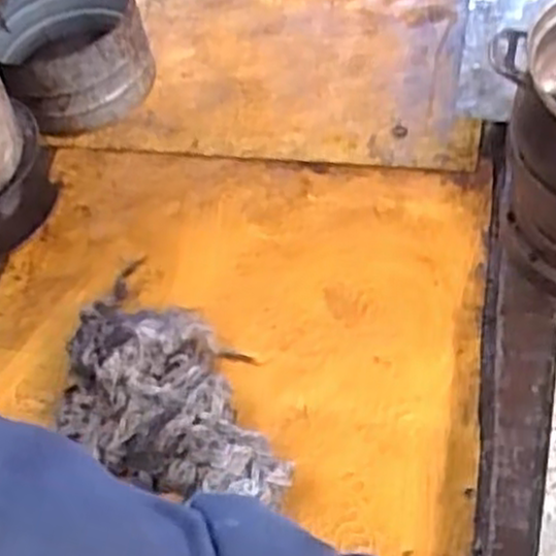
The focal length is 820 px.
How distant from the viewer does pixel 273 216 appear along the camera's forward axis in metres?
1.14

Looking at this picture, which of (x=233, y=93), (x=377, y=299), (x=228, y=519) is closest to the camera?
(x=228, y=519)

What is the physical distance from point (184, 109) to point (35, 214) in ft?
0.93

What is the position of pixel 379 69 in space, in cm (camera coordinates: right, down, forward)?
(15.4, -31.6, 125.7)

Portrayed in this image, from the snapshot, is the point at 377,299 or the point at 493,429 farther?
the point at 377,299

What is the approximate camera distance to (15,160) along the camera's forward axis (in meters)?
1.10

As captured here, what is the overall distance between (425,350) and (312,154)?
357mm

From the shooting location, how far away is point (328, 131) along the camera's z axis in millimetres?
1196

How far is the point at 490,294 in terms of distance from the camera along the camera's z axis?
3.356ft

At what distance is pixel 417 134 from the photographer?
1176 mm

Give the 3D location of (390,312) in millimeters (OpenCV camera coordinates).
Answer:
(143, 44, 1037)

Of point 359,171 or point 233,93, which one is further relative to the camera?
point 233,93

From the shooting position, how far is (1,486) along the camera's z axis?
25.5cm

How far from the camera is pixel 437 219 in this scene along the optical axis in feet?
3.60

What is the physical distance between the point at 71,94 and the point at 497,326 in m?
0.70

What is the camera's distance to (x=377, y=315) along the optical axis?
1.04 meters

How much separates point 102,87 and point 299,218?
0.36 m

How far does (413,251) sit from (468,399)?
21.6 centimetres

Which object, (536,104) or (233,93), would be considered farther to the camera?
(233,93)

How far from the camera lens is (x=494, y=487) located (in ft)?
2.88

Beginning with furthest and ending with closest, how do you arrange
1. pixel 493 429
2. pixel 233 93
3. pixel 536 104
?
1. pixel 233 93
2. pixel 493 429
3. pixel 536 104

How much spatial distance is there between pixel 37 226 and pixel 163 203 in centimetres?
18.7

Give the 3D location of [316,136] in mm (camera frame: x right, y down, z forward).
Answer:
(55, -204, 1198)
